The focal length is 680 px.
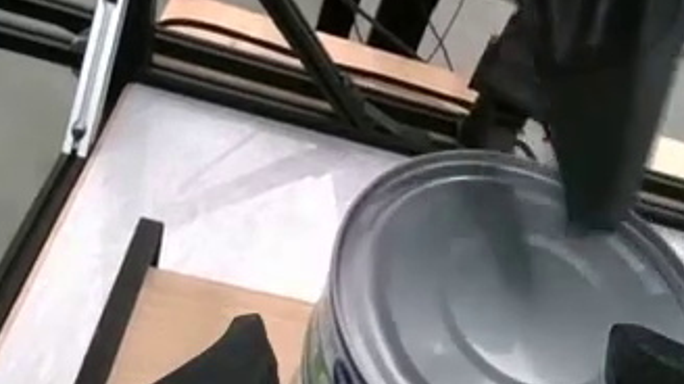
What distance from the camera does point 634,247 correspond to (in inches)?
5.72

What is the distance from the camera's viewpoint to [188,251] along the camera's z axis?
1.777 ft

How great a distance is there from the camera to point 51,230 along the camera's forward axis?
0.52 metres

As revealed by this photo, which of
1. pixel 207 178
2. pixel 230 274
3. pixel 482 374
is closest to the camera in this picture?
pixel 482 374

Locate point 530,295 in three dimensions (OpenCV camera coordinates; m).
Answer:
(0.038, 0.021, 0.130)

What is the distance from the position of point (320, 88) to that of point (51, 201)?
25.2 cm

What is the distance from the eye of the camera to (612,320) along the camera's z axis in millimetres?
131

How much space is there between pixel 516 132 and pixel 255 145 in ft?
0.83

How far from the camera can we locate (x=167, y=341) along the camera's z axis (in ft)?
1.04

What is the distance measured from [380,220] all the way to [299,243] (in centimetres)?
44.7

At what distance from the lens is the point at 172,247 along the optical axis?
0.54m

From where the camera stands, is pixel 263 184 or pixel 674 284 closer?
pixel 674 284

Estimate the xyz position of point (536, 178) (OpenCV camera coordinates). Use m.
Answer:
(0.044, -0.003, 0.150)

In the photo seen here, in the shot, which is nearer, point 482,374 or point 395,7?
point 482,374

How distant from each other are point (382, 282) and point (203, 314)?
8.87 inches

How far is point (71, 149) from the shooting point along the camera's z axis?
57.3 centimetres

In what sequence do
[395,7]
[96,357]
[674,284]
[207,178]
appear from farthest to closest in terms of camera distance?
[395,7] → [207,178] → [96,357] → [674,284]

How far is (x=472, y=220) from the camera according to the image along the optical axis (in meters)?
0.14

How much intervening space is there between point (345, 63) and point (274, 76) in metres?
0.09

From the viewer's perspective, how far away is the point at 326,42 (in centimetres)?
77.1

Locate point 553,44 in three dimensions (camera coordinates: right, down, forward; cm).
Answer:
(4.8, -3.3, 15.0)

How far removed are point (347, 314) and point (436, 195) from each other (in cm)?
3.5

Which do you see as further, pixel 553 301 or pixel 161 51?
pixel 161 51
